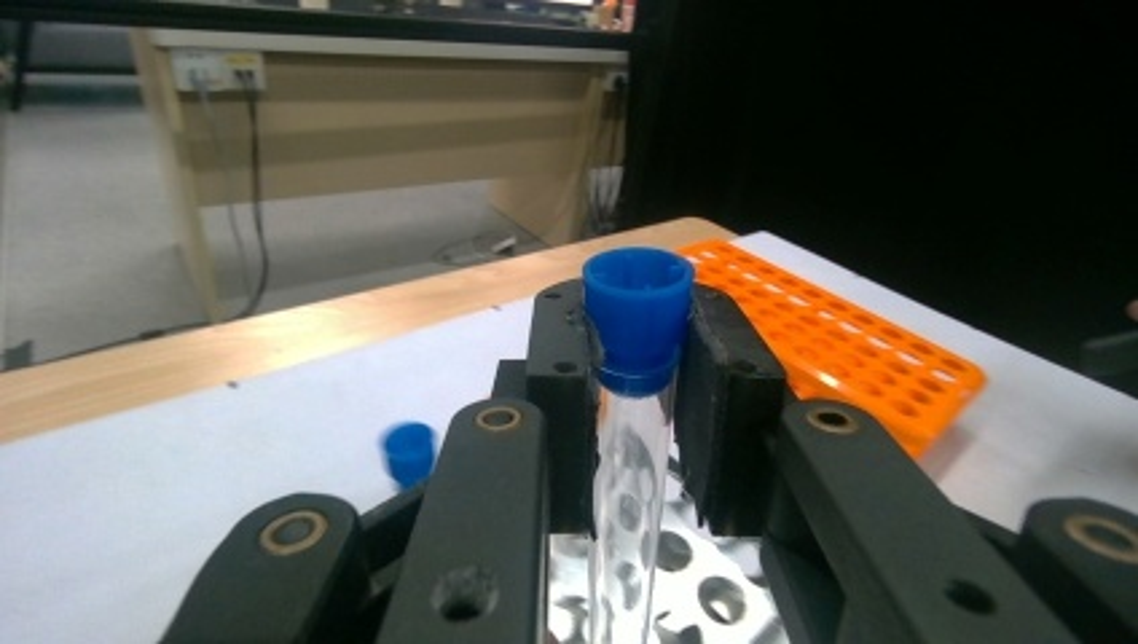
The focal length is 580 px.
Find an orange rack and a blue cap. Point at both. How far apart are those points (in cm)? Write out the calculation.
Orange rack: pixel (854, 360), depth ≈ 39.8 cm
Blue cap: pixel (645, 275), depth ≈ 11.2 cm
Gap across the image ≈ 18.5 cm
Depth gap = 39.8 - 11.2 = 28.6 cm
Distance = sqrt(gap across the image^2 + depth gap^2) = sqrt(18.5^2 + 28.6^2) = 34.1 cm
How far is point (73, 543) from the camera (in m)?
0.259
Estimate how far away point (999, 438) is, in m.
0.424
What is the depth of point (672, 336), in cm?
9.8
